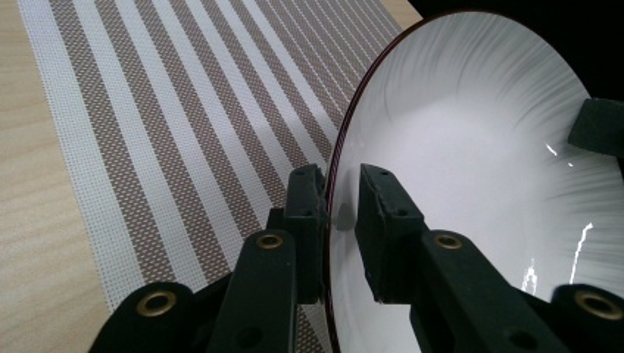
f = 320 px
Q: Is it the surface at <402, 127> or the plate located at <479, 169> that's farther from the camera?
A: The plate located at <479, 169>, it's more distant.
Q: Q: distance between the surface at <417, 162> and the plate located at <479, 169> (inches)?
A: It's about 1.8 in.
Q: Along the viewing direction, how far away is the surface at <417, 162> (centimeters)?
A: It's 14.7 cm away.
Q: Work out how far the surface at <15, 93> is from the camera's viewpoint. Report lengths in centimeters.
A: Around 15.2 cm.
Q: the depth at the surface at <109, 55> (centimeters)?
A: The camera is 18.2 cm from the surface at <109, 55>.
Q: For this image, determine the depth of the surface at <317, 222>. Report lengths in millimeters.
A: Close to 76 mm.
